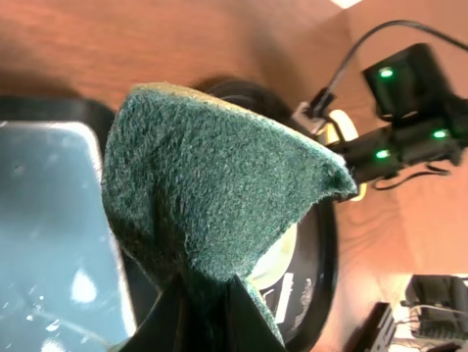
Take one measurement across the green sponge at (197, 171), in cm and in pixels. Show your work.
Real size ≈ 5.8 cm
Opposite edges: (125, 100), (272, 244)
Apparent size = sqrt((272 - 125)^2 + (244 - 100)^2) = 206 px
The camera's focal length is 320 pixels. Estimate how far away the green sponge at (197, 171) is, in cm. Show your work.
Distance = focal length * real size / apparent size = 320 * 5.8 / 206 = 9.0 cm
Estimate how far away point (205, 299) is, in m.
0.086
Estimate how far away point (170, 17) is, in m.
0.390
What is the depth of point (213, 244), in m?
0.088
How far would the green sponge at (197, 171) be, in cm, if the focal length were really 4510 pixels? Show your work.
Distance = focal length * real size / apparent size = 4510 * 5.8 / 206 = 127.0 cm
